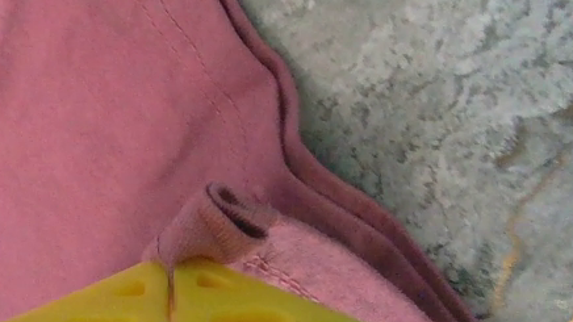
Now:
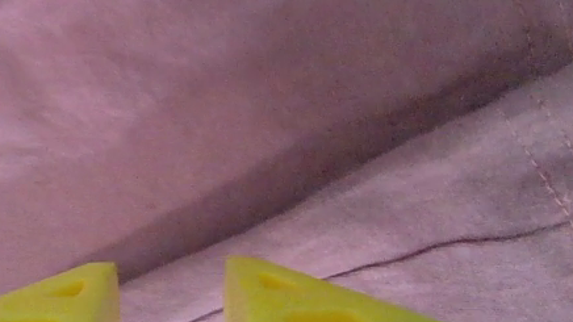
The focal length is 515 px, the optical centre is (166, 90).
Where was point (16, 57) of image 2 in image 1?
hidden
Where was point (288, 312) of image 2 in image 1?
on the gripper
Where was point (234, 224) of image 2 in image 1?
out of view
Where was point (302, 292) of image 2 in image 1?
on the gripper
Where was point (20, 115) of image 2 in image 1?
out of view
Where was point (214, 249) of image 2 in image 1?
out of view
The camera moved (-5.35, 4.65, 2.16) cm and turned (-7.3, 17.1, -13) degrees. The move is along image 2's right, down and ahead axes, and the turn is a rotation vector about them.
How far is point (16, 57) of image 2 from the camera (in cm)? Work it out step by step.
In image 1: hidden, so can't triangulate
Depth by eye ≈ 14.8 cm
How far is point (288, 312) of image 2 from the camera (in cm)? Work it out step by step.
In image 1: it moves with the camera, so can't triangulate
Depth by eye ≈ 7.1 cm
